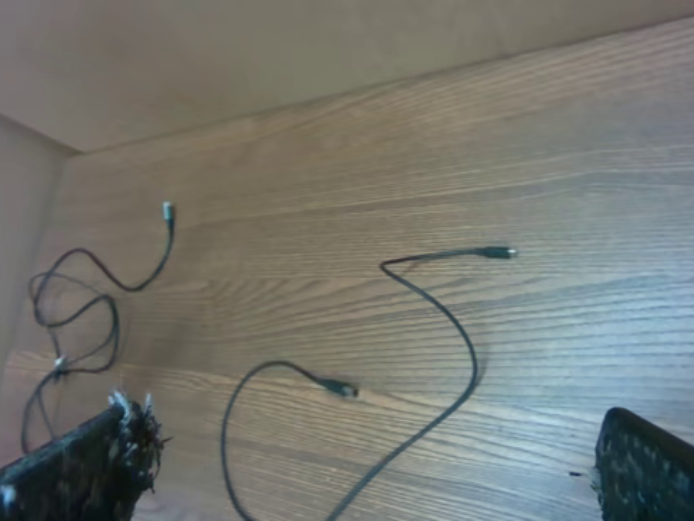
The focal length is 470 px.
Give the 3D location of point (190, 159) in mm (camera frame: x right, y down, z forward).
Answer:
(-246, -159, 761)

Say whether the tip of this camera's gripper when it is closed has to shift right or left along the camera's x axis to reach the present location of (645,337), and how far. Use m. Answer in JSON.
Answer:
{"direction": "right", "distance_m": 0.244}

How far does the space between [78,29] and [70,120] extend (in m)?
0.280

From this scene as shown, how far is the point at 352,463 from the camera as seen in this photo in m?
0.482

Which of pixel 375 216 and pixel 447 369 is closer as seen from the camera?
pixel 447 369

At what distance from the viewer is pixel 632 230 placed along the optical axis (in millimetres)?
400

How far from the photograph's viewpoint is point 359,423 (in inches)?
19.29

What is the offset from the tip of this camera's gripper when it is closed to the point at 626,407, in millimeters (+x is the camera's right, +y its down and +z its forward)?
(224, 87, 274)

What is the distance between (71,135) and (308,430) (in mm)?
713

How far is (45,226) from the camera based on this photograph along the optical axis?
942mm

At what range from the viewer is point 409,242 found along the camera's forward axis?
20.32 inches

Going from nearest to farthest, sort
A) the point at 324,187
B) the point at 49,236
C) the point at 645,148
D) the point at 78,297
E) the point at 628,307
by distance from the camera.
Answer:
the point at 628,307, the point at 645,148, the point at 324,187, the point at 78,297, the point at 49,236

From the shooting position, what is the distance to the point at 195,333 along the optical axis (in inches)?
25.61

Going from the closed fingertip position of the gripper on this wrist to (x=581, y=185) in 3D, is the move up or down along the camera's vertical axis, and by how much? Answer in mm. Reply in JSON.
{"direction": "up", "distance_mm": 106}

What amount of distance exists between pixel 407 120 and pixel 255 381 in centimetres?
36.4

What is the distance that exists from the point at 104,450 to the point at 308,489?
1.547 ft

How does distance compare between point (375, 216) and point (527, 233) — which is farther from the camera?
point (375, 216)

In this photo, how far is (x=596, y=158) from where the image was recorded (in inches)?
17.07

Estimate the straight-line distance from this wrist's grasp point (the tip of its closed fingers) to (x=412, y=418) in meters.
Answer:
0.391

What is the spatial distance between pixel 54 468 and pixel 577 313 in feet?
1.379

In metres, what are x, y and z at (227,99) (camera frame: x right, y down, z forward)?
(-0.170, -0.232, 0.686)

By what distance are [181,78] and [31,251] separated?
0.521m

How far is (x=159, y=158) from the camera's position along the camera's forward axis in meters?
0.805

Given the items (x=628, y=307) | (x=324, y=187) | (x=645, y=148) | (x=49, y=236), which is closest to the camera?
(x=628, y=307)

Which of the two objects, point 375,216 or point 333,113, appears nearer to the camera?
point 375,216

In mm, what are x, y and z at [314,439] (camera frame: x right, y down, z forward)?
(-34, 194, 513)

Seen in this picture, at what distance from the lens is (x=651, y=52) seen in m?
0.433
